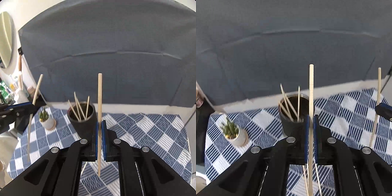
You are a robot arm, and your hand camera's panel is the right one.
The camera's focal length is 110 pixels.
What's the camera depth reading for point (328, 73)? (in centimeters) Reply in plain English.
The z-distance from the camera to point (328, 73) is 51.3 cm.
What's the depth of point (327, 137) in this frame? (in centimeters) Reply in plain English.
The estimated depth of point (327, 137) from the camera is 8.2 cm.
What's the camera's distance to the wooden chopstick at pixel (311, 87)? (in centimeters) Reply in plain English.
The picture puts the wooden chopstick at pixel (311, 87) at a depth of 12.4 cm.
How far do you reckon point (344, 108) is from the wooden chopstick at pixel (311, 87)? (in centimeters) Reply in plain English.
The direct distance between point (344, 108) and the wooden chopstick at pixel (311, 87) works out to 44.0 cm.
Camera distance of point (272, 124)? (in centimeters) Reply in plain English.
The estimated depth of point (272, 124) from the camera is 46.4 cm.
From the camera, how far is point (344, 108)? (in centimeters) Reply in plain English.
Point (344, 108) is at a depth of 50.1 cm.
